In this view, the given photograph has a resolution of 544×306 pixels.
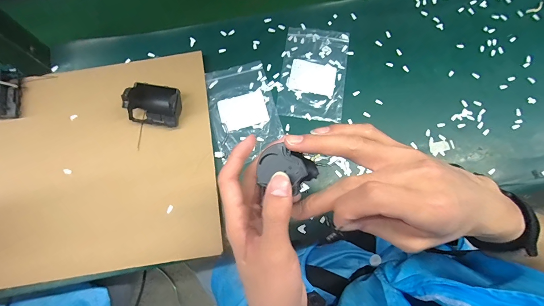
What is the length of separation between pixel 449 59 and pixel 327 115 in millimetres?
219

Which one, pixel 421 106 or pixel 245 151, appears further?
pixel 421 106

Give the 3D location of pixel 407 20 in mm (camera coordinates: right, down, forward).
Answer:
(223, -217, 450)

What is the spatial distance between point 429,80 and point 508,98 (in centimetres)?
12.1

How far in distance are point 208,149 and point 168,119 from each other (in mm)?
73

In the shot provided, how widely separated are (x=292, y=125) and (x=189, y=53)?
0.19 metres

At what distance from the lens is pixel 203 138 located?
0.40 meters

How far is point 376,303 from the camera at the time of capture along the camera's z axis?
0.32 metres

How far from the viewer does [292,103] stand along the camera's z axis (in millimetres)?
420

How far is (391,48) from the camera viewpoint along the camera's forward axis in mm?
441

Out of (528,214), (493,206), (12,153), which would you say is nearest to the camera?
(493,206)

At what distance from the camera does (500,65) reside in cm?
42.9

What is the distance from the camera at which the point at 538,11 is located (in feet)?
1.47

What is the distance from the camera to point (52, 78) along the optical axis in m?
0.42

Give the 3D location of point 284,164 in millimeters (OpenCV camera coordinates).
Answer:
(10, 9, 215)

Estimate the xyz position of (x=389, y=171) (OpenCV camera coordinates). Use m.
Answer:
(0.084, 0.013, 0.197)

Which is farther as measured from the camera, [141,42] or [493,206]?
[141,42]

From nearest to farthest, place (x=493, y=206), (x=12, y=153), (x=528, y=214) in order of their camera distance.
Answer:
(x=493, y=206), (x=528, y=214), (x=12, y=153)

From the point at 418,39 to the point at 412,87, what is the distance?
0.08 metres

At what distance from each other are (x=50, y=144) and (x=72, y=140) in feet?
0.10

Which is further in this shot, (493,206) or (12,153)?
(12,153)

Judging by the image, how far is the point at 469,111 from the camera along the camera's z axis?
1.351ft

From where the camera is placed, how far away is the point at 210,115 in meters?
0.41
